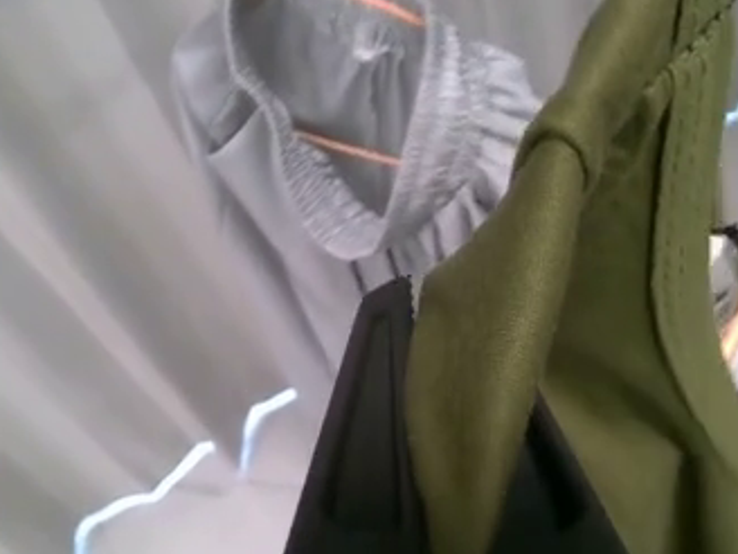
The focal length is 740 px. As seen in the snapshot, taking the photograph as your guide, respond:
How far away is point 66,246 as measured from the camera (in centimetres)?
113.0

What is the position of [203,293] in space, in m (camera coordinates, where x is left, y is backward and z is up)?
(0.297, -1.318, -0.033)

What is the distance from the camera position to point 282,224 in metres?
0.53

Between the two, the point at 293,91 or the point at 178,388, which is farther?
the point at 178,388

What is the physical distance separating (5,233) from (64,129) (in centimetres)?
17.9

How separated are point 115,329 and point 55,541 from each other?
1.617ft

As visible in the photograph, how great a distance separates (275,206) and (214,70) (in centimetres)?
9.9

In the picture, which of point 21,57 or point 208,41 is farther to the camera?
point 21,57

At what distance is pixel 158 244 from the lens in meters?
1.22

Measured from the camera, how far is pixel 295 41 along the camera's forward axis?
47.1 centimetres

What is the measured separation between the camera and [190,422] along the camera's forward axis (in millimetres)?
1456

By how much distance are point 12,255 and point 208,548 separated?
0.67 meters

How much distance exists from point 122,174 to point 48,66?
0.625 feet

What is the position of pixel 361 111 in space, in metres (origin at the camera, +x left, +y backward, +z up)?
(0.005, -0.489, 0.108)

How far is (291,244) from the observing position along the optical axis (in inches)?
21.06

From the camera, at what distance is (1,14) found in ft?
3.06

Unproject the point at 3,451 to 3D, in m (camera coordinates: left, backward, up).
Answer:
(0.648, -1.268, -0.311)

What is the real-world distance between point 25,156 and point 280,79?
0.69 m

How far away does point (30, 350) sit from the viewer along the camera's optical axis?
3.897 ft

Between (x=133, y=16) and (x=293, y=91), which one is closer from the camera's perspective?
(x=293, y=91)

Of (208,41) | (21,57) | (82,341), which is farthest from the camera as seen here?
(82,341)

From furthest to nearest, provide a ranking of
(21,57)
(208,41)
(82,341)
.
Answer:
(82,341), (21,57), (208,41)

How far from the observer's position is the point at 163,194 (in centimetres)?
117.7
